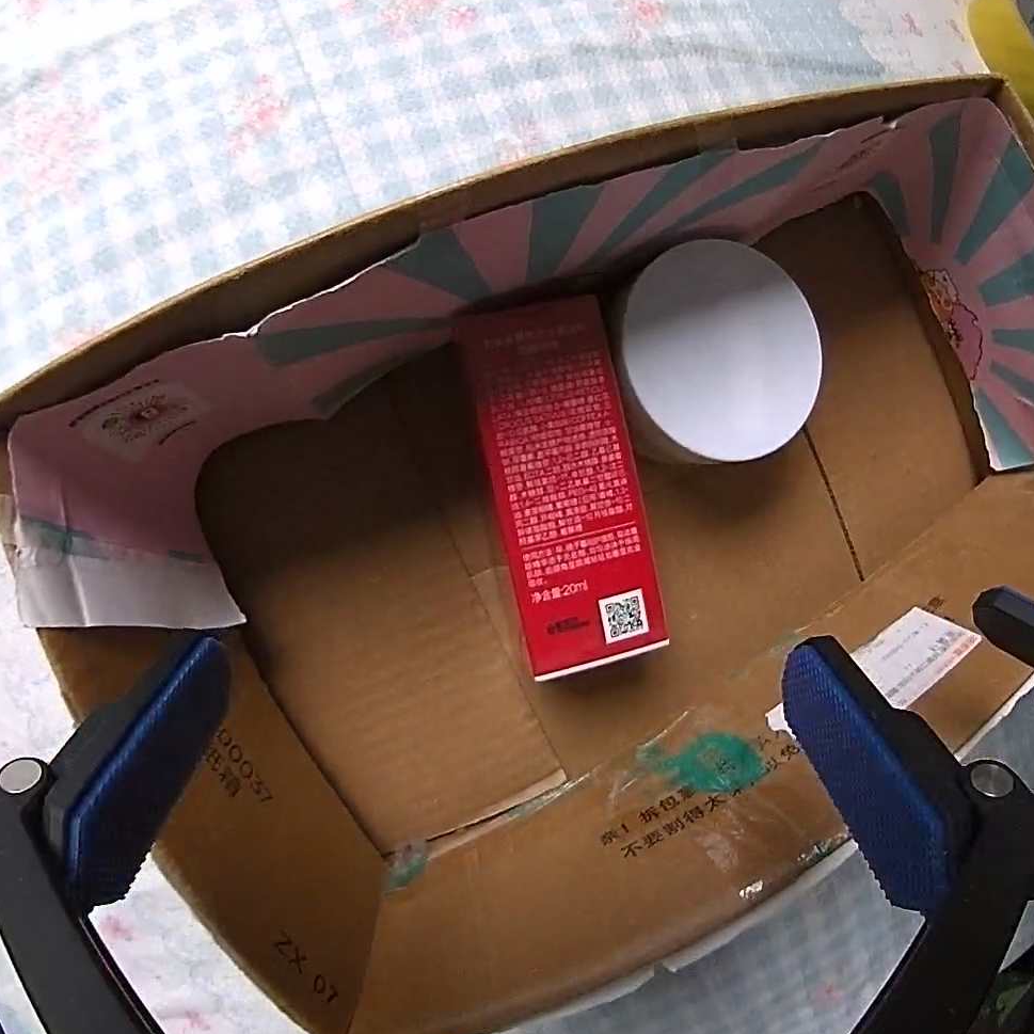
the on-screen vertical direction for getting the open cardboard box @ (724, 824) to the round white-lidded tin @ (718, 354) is up
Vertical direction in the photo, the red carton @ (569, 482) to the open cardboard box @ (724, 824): down.
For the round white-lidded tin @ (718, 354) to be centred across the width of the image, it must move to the left.
